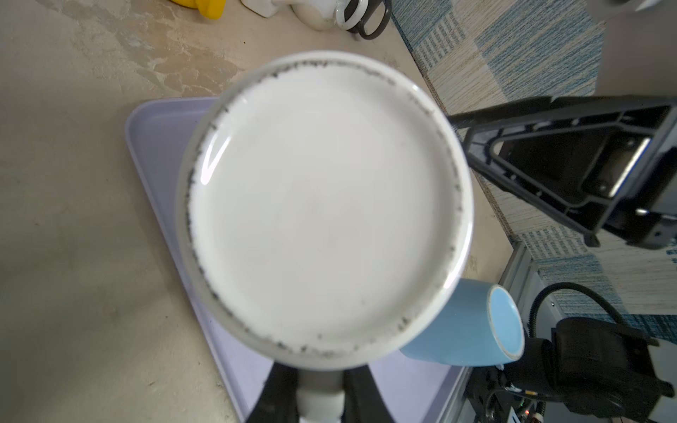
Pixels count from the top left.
Weighing the mugs near (314,16) against the bench near (73,220) for camera distance, the nearer is the bench.
In this photo, of the white mug near (323,212) and the tray near (153,121), the one closer to the camera is the white mug.
The real width of the white mug near (323,212) is roughly 7.3 centimeters.
